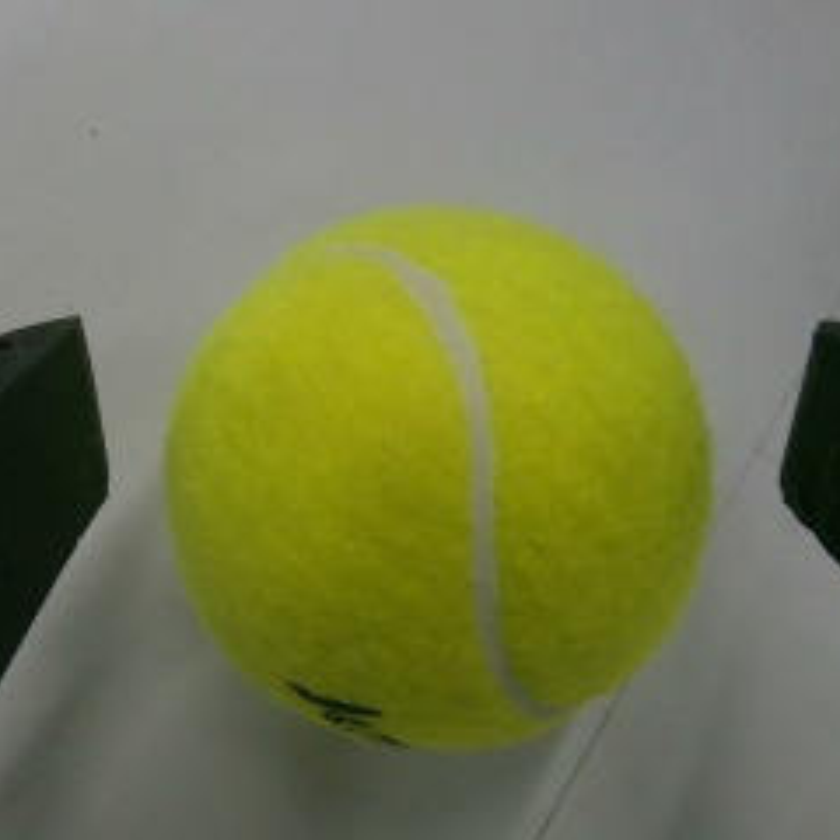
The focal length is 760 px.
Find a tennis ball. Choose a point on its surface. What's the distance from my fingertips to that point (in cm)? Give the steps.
Where the fingertips would meet: at (429, 387), depth ~ 10.8 cm
Tennis ball: at (442, 477), depth ~ 6.6 cm
Forward = object depth - fingertip depth = 6.6 - 10.8 = -4.2 cm
Right of the fingertips ~ -0.1 cm
Down from the fingertips ~ 1.0 cm
Total distance = sqrt(forward**2 + right**2 + down**2) = sqrt((-4.2)**2 + (-0.1)**2 + 1.0**2) = 4.3 cm
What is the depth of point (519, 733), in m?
0.081
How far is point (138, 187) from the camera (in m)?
0.141
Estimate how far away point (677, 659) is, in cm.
12.9
